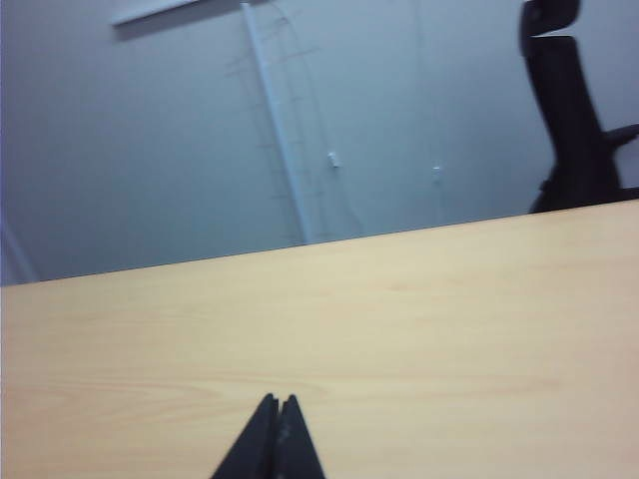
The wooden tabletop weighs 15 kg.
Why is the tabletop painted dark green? The tabletop isn't dark green; it's a pale, light-wood colour.
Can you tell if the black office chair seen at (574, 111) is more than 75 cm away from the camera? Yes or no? yes
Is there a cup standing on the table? No, there is no cup on the table.
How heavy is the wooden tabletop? The wooden tabletop weighs 15 kg.
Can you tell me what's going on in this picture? A bare, light wooden tabletop stretches out in front of dark gripper tips, with a blue-grey wall, a pale vertical pipe or strip and a black chair-like object behind it.
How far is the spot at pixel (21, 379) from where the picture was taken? 57 cm
